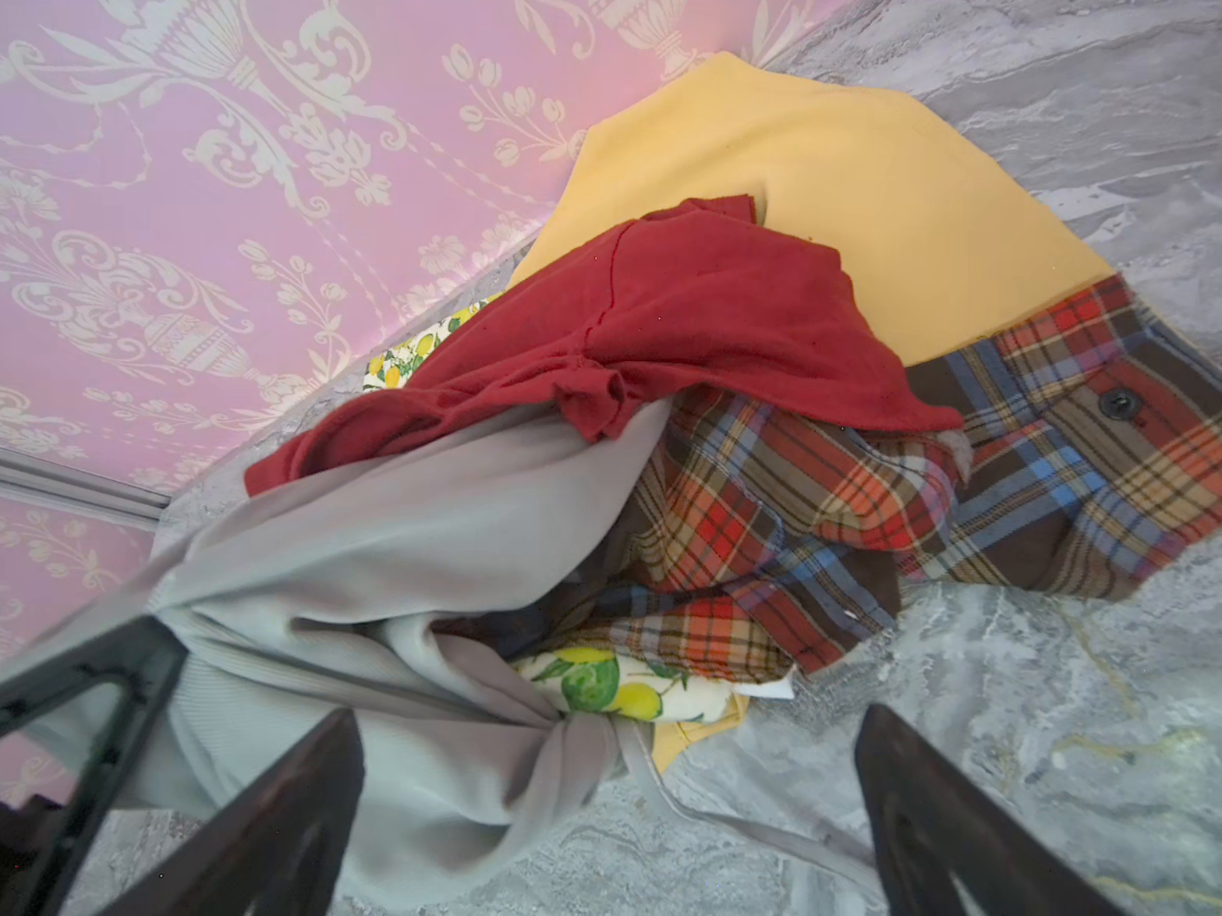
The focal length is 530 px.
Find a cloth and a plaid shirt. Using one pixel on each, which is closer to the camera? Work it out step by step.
Cloth: at (300, 595), depth ~ 15.2 cm
Plaid shirt: at (1111, 450), depth ~ 21.8 cm
Depths: 15.2 < 21.8
Closer to the camera: cloth
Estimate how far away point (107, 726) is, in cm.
13.6
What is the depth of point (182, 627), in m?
0.14
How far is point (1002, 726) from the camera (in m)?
0.21
